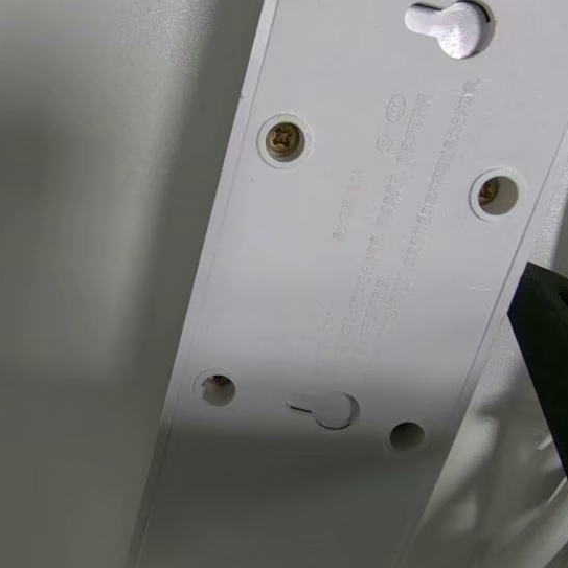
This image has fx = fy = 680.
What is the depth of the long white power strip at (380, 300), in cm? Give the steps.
True size ~ 4.4 cm
Edges: (202, 256), (493, 328)
Size in pixels = sqrt((493 - 202)**2 + (328 - 256)**2) = 300 px
Distance = focal length * true size / size in pixels = 680 * 4.4 / 300 = 10.0 cm
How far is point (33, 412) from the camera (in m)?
0.164
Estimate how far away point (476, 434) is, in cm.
15.2
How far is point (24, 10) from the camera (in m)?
0.136
